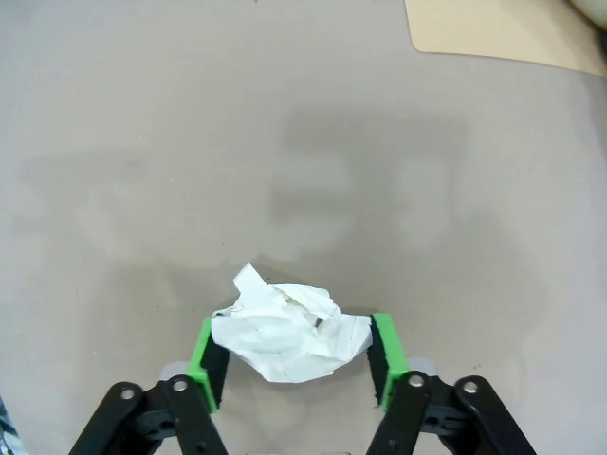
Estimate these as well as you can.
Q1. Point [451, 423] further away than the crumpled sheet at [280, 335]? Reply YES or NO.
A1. NO

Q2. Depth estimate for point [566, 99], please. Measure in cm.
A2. 12.3 centimetres

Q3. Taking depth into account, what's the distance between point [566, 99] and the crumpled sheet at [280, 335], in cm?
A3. 17.1 centimetres

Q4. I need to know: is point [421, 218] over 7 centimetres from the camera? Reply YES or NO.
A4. YES

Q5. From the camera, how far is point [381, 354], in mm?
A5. 113 millimetres

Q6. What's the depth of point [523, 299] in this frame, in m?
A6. 0.139 metres

